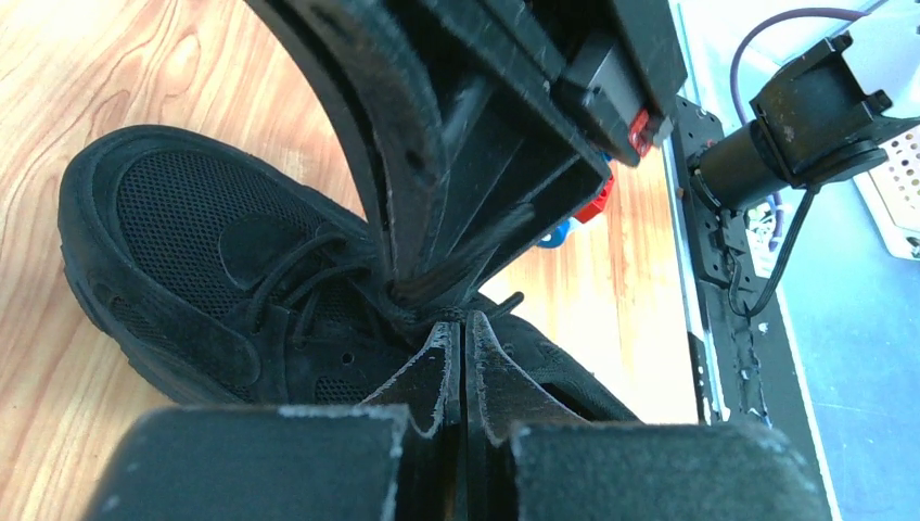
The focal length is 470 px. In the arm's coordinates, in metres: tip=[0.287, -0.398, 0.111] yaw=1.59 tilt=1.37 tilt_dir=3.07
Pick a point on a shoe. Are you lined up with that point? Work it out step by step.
Shoe: pixel (221, 263)
Going straight down, the gripper lands at: (381, 381)
Error right in the image ≈ -0.074 m
Error up in the image ≈ 0.017 m
Image right, in the arm's axes = (cos(yaw), sin(yaw)) = (cos(1.59), sin(1.59)) = (-0.019, 1.000)
Image up, in the arm's axes = (-sin(yaw), cos(yaw)) = (-1.000, -0.019)
Move = error right × image right + error up × image up = -0.074 × (-0.019, 1.000) + 0.017 × (-1.000, -0.019) = (-0.016, -0.074) m
Goal = tip + move = (0.287, -0.398) + (-0.016, -0.074) = (0.271, -0.472) m
Distance to move = √((-0.016)² + (-0.074)²) = 0.076 m
Lined up (within 0.02 m)? 0.076 ≥ 0.02, so no
